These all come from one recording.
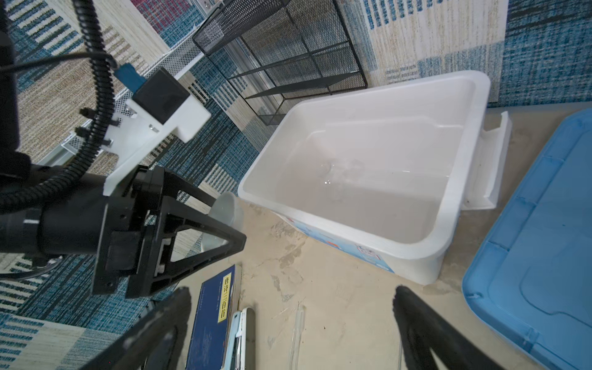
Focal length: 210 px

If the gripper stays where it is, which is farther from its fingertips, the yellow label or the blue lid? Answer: The yellow label
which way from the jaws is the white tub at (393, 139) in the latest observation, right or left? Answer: Right
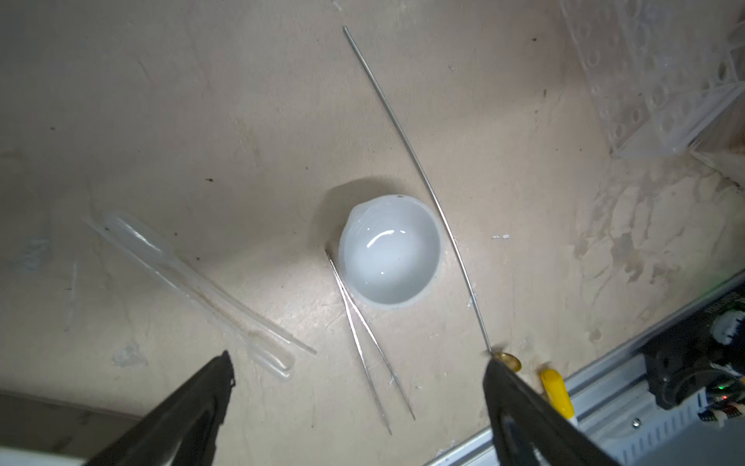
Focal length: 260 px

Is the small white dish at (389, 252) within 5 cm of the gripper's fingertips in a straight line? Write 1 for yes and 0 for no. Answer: 0
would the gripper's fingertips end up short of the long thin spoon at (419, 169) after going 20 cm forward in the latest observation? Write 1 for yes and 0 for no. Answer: 0
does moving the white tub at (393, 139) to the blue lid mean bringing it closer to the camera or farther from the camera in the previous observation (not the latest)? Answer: Closer
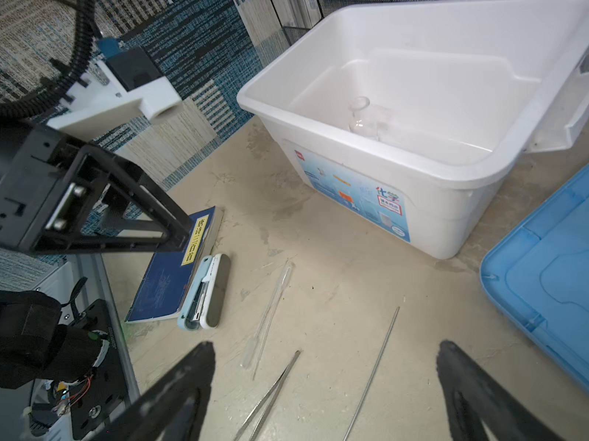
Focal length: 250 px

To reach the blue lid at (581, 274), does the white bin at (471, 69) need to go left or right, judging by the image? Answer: Right
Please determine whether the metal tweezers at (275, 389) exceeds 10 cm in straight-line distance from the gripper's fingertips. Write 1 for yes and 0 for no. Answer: 1
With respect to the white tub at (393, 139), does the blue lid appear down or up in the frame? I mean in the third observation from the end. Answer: Down
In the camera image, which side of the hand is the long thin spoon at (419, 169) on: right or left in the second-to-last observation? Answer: Right
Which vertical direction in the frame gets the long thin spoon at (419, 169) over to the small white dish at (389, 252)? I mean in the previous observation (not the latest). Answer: Down
